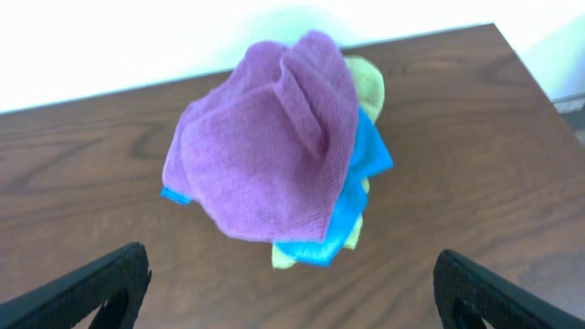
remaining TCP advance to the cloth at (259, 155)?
Approximately 6.9 inches
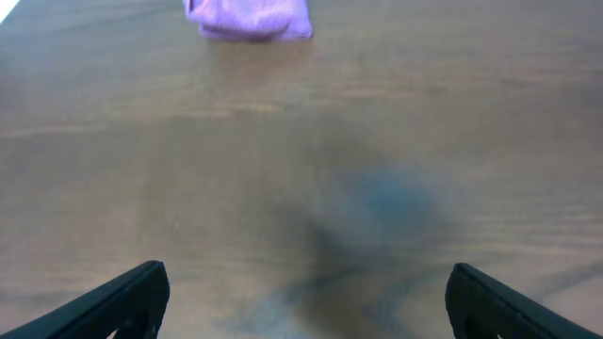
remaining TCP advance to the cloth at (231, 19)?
Approximately 13.5 inches
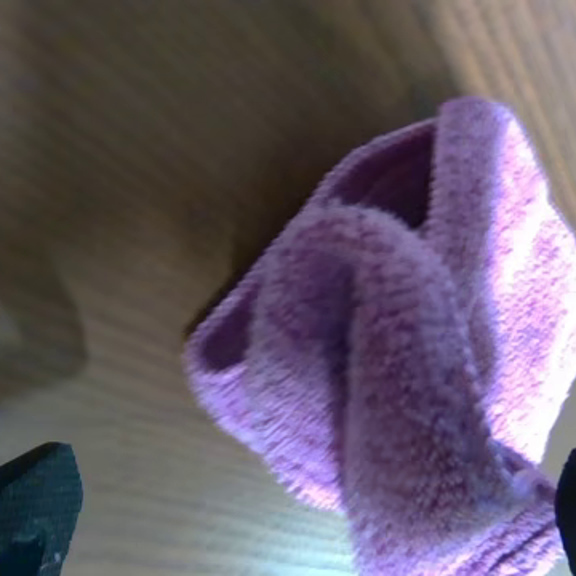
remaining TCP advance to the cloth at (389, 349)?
Approximately 0.4 inches
